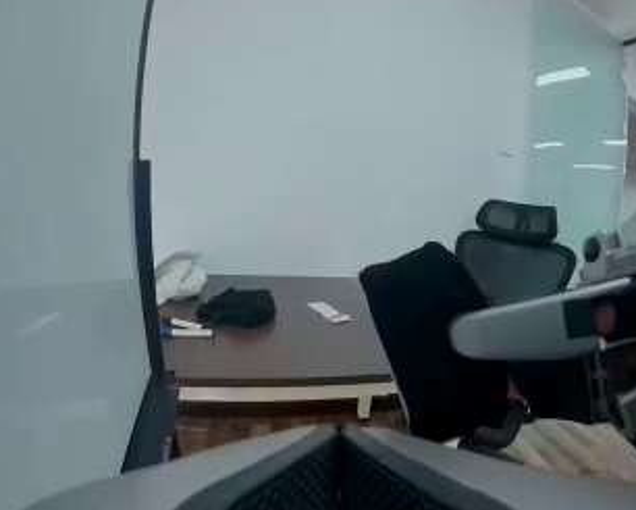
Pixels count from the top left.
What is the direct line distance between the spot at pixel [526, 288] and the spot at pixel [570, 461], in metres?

1.045 metres

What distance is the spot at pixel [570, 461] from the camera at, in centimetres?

115.7 centimetres

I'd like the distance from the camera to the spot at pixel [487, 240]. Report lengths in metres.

1.287 metres

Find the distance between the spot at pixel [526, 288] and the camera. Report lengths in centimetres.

112.8 centimetres

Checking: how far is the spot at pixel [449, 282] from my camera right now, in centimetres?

16.4 centimetres

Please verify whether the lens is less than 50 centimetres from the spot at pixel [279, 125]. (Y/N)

N

